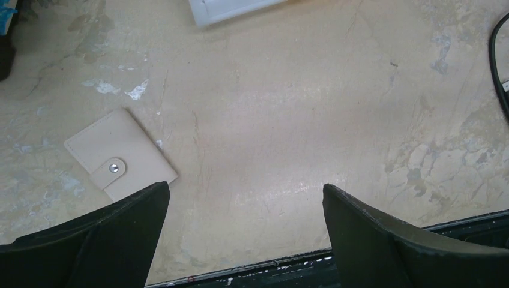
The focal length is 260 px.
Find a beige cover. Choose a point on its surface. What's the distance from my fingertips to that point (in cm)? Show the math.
Where the fingertips would meet: pixel (244, 188), depth ≈ 14.8 cm
Beige cover: pixel (113, 142), depth ≈ 29.7 cm
Forward = object depth − fingertip depth = 29.7 − 14.8 = 14.9 cm
Right of the fingertips ≈ -16.0 cm
Down from the fingertips ≈ -2.9 cm
Straight-line distance = √(forward² + right² + down²) = √(14.9² + (-16.0)² + (-2.9)²) = 22.1 cm
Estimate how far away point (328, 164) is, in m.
0.365
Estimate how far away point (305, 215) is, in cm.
36.7
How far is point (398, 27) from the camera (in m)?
0.363
